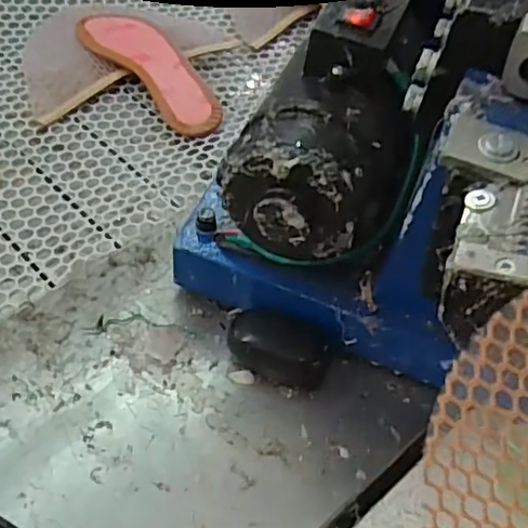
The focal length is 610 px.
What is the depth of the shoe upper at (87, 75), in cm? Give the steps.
Edges: (32, 118), (233, 37)
True span ≈ 22.8 cm
Span in the image = sqrt((233 - 32)^2 + (118 - 37)^2) = 217 px
Distance = focal length * true span / span in the image = 610 * 22.8 / 217 = 64.1 cm
